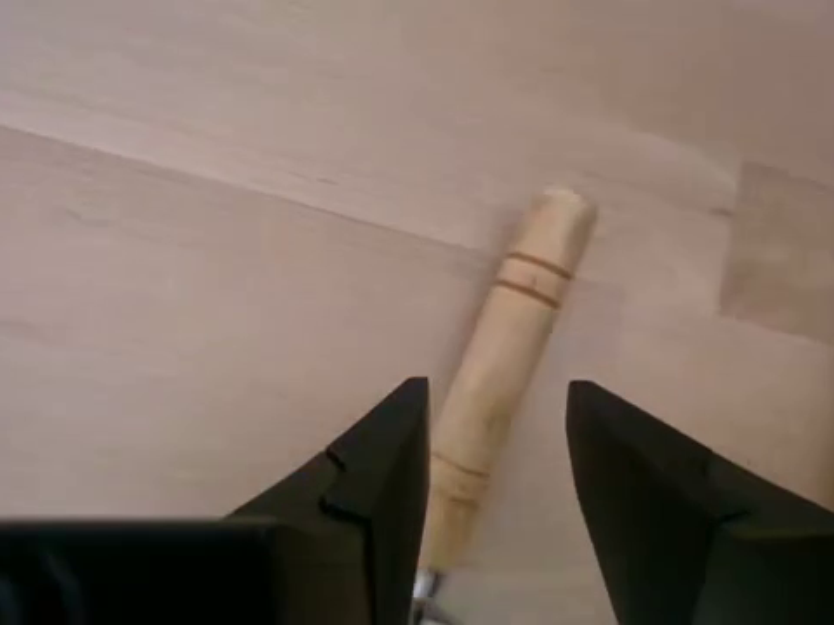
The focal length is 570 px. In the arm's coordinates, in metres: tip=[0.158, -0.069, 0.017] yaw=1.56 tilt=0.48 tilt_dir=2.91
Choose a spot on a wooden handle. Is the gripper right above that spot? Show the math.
Wooden handle: pixel (503, 353)
Going straight down, the gripper lands at: (487, 401)
Error right in the picture ~ 0.004 m
Error up in the picture ~ 0.011 m
Picture right, in the arm's axes = (cos(yaw), sin(yaw)) = (cos(1.56), sin(1.56)) = (0.011, 1.000)
Picture up, in the arm's axes = (-sin(yaw), cos(yaw)) = (-1.000, 0.011)
Move = error right * picture right + error up * picture up = 0.004 * (0.011, 1.000) + 0.011 * (-1.000, 0.011) = (-0.011, 0.004) m
New position = tip + move = (0.158, -0.069) + (-0.011, 0.004) = (0.147, -0.065) m
Distance to move = sqrt((-0.011)**2 + 0.004**2) = 0.012 m
Lined up (within 0.02 m)? 0.012 < 0.02, so yes
